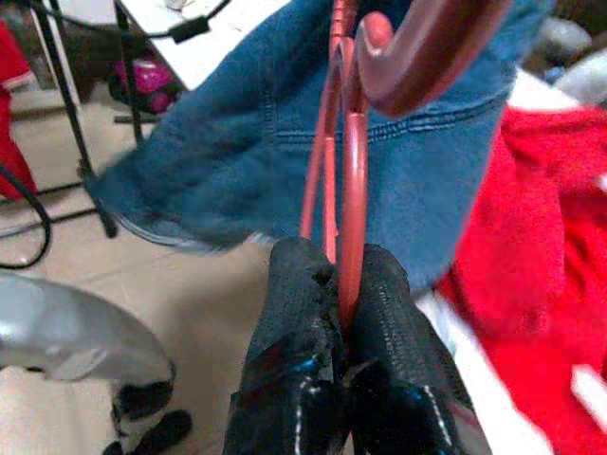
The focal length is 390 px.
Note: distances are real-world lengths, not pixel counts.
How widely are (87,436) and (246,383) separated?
96.0 centimetres

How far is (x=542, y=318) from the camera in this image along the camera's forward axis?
244 millimetres

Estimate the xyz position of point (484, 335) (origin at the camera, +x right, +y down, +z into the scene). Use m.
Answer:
(0.122, 0.073, 0.251)

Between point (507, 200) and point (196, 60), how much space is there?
44.4cm

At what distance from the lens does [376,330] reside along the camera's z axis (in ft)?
0.200

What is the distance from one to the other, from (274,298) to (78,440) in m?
0.963

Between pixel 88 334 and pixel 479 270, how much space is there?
1.379 ft

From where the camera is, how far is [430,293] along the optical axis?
286 millimetres

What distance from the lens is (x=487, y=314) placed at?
0.249 m

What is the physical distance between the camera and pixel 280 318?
63mm

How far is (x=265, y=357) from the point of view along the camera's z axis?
5.8cm

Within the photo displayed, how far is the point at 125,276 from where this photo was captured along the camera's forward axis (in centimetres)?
104.5

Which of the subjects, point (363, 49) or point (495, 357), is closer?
point (363, 49)

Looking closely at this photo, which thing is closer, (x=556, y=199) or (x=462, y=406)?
(x=462, y=406)

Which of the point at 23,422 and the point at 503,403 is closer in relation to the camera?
the point at 503,403

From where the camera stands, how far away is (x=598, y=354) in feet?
0.779

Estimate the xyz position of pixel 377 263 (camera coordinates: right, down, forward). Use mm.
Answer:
(15, 8, 76)
